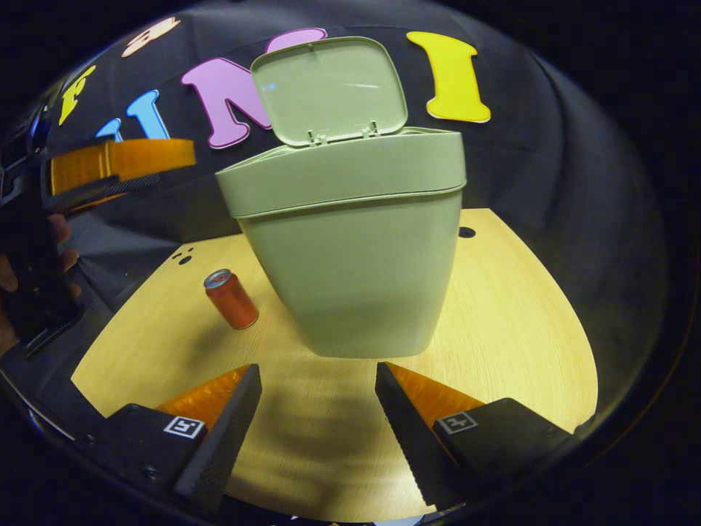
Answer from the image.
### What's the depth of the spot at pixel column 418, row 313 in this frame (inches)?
9.0 inches.

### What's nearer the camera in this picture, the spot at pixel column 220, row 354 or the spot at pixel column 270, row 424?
The spot at pixel column 270, row 424.

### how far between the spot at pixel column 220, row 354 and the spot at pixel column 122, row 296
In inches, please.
34.3 inches.

